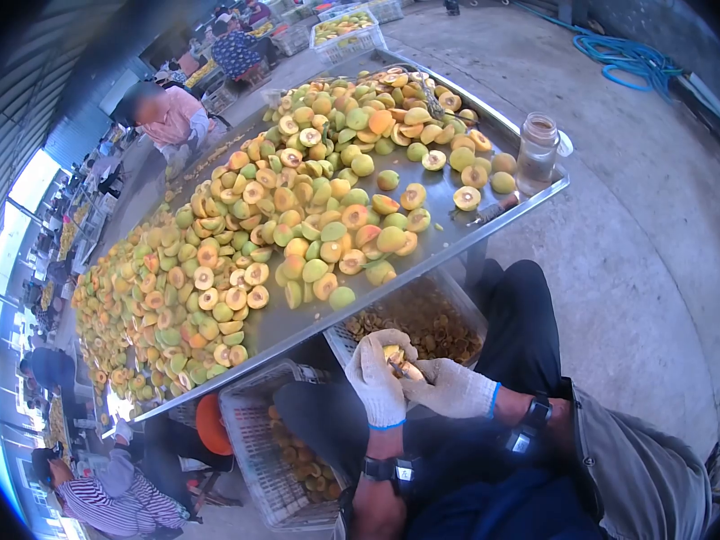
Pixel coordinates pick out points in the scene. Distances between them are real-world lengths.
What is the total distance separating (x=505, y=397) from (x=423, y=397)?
0.113m

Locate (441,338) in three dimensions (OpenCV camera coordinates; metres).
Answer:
(0.238, 0.201, 0.769)

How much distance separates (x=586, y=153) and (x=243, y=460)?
202.7cm

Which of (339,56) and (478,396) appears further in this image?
(339,56)

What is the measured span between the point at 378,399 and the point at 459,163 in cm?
56.6

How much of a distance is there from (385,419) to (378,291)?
0.881 feet

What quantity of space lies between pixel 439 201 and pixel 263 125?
98.1 cm

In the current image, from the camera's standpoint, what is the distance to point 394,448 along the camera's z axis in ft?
1.109

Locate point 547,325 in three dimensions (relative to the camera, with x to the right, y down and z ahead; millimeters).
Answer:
(322, 95, 391)

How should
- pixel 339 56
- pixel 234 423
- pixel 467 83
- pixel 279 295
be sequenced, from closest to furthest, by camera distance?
pixel 279 295
pixel 234 423
pixel 339 56
pixel 467 83

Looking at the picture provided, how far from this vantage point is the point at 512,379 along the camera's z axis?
1.327 ft

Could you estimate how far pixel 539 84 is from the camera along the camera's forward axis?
1234 millimetres

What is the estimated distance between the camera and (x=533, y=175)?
1.678 ft

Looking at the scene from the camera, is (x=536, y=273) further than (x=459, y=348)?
No

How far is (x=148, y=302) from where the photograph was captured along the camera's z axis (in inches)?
25.45

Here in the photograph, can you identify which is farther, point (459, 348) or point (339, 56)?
point (339, 56)

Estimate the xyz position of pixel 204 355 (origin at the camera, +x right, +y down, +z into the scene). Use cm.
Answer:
(-44.9, 24.0, 67.8)

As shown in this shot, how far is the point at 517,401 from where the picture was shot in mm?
296

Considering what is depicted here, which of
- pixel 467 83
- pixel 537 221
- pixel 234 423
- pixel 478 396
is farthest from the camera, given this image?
pixel 467 83

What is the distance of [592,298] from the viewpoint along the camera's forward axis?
755 mm

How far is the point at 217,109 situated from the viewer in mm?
2501

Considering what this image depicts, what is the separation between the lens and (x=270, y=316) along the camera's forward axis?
0.702 metres

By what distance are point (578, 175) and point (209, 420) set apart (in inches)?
74.95
